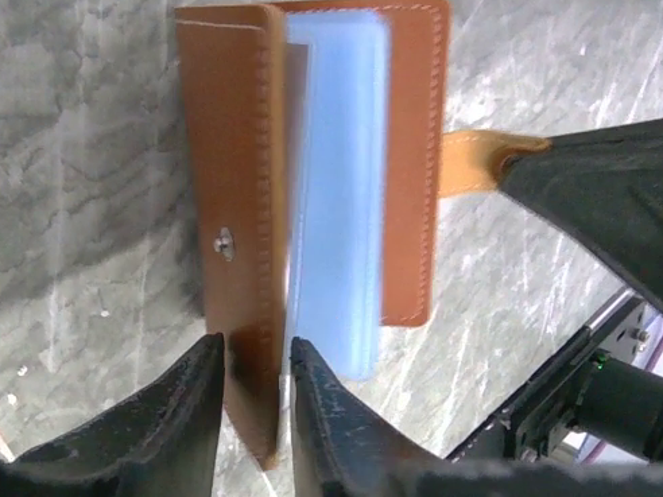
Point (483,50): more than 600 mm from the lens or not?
no

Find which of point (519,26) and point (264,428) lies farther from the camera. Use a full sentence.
In this photo, of point (519,26) and point (264,428), the more distant one is point (519,26).

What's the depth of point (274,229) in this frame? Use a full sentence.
Looking through the camera, point (274,229) is about 128 mm away.

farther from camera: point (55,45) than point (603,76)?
no

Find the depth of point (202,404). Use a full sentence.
The depth of point (202,404) is 95 mm.

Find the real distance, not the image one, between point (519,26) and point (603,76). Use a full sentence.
The vector from point (519,26) to point (603,76) has a length of 105 mm.

